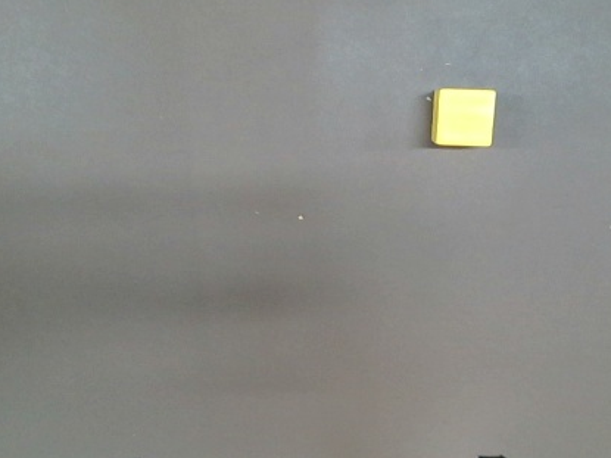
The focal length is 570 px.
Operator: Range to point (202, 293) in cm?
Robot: ~62.1 centimeters
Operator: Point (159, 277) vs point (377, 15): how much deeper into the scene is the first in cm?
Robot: ~8.1 centimeters
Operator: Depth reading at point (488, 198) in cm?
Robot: ~56.3 centimeters
